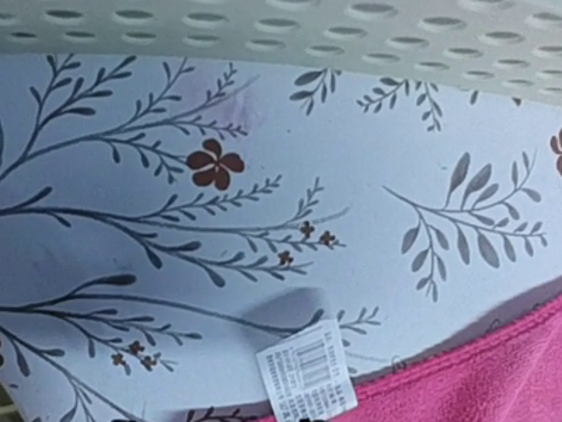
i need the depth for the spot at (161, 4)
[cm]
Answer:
8.2 centimeters or so.
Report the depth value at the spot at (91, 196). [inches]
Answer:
Roughly 4.9 inches.
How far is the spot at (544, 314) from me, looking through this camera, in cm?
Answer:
Maybe 15.2 centimeters.
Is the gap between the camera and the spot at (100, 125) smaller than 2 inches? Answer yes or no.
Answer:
no
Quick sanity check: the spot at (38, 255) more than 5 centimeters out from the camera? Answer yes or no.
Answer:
yes
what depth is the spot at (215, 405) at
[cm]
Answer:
The camera is 13.3 centimeters from the spot at (215, 405).
